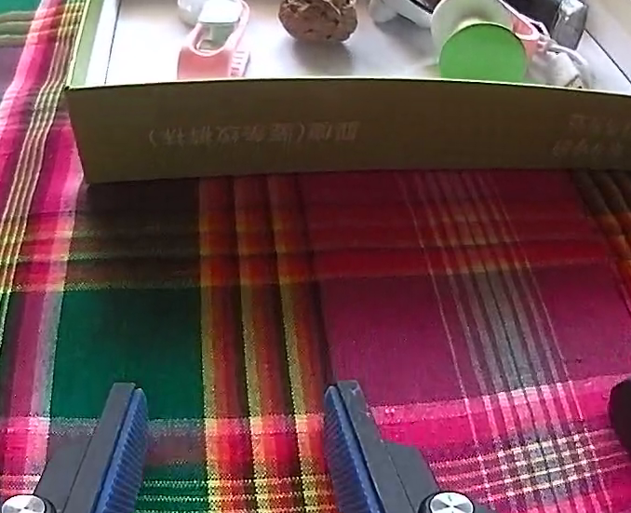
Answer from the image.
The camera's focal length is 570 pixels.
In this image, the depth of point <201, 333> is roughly 13.7 centimeters.
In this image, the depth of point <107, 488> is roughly 8.1 centimeters.
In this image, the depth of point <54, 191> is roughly 16.0 centimeters.
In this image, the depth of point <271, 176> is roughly 17.1 centimeters.
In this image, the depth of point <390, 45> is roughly 22.4 centimeters.
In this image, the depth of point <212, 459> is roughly 11.8 centimeters.
